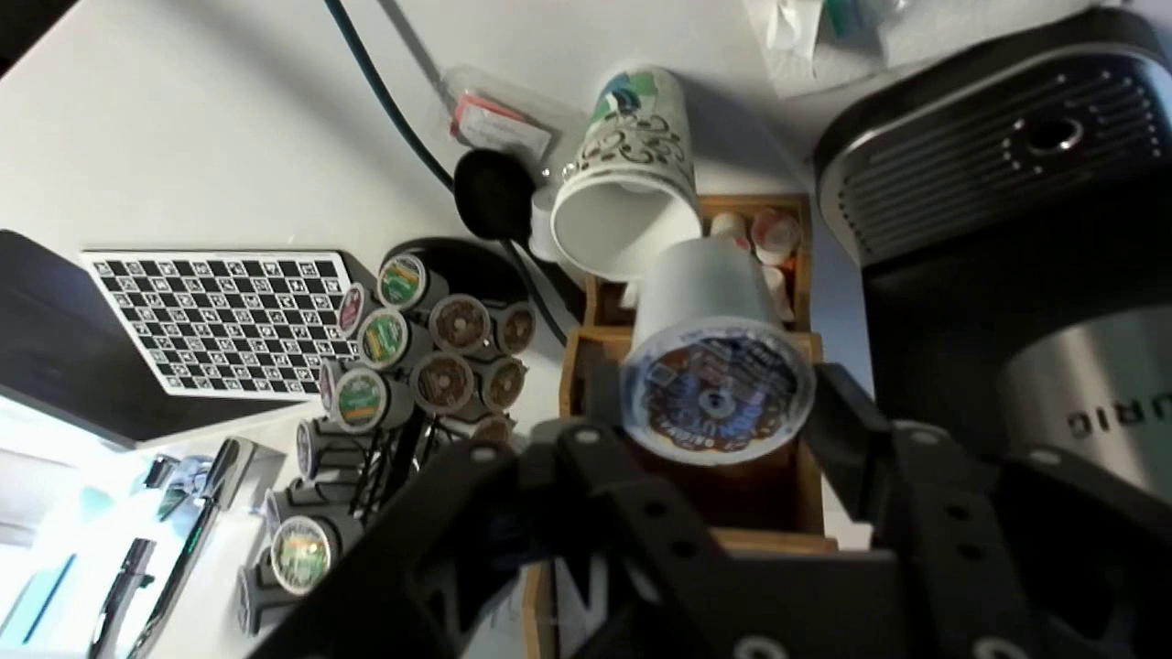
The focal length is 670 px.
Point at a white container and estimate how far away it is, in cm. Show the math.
Position in the image: (718, 373)
Edge pixels: (632, 343), (809, 364)
Apparent span = √((809 − 632)² + (364 − 343)²) = 178 px
Actual span ≈ 4.2 cm
Distance = focal length × actual span ÷ apparent span = 670 × 4.2 ÷ 178 = 15.8 cm
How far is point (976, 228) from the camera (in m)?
0.466
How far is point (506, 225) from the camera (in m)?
0.526
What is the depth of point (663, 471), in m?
0.509
